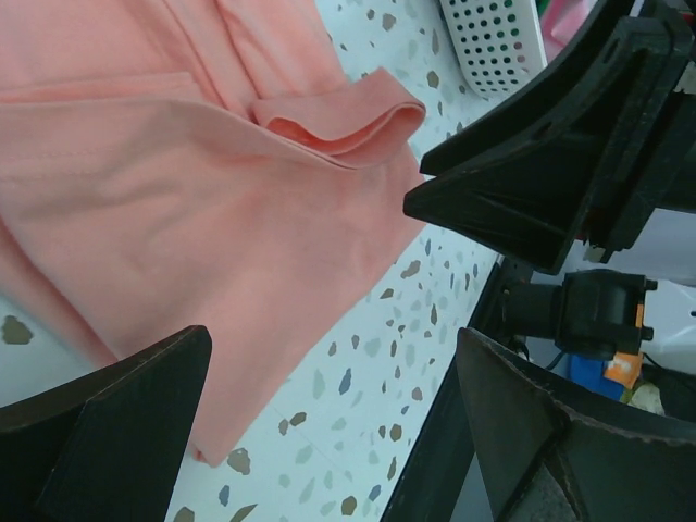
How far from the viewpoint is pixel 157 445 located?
0.352 ft

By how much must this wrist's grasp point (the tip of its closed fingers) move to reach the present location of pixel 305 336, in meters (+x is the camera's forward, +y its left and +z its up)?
(0.099, 0.021, -0.018)

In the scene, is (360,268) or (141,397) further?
(360,268)

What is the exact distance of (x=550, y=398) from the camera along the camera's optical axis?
0.08 meters

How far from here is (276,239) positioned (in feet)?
0.80

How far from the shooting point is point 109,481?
86mm

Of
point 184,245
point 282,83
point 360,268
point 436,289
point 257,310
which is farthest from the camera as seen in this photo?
point 436,289

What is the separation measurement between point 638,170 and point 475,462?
0.41 m

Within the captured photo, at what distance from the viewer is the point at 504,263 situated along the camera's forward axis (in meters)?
0.51

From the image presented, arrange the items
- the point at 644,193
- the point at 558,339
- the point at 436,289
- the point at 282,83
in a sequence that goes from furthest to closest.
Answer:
the point at 558,339
the point at 436,289
the point at 282,83
the point at 644,193

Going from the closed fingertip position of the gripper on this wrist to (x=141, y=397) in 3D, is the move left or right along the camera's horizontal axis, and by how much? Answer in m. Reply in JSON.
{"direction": "left", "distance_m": 0.042}

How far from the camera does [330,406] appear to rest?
0.978ft

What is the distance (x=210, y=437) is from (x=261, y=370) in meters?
0.04

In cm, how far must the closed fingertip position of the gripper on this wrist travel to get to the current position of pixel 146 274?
9.3

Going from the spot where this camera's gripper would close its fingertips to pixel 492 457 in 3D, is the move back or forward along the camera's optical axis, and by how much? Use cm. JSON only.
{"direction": "back", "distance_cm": 3.8}

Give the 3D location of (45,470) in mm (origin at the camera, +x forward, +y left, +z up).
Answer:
(68, 50, -33)

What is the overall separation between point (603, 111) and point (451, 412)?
1.145 ft

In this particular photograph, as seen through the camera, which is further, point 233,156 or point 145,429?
point 233,156

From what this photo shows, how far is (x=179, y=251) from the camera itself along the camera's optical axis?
19.6cm

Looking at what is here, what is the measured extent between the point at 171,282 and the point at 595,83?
0.19 m

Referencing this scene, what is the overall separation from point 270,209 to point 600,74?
0.17m

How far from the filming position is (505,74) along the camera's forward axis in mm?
384

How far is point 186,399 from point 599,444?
0.11 meters

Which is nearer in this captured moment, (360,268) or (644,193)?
(644,193)

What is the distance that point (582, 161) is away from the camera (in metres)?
0.16

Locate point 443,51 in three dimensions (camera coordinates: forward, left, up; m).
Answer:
(0.396, -0.083, 0.200)

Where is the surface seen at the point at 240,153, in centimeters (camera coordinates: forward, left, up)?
(20.7, 5.6, 5.4)
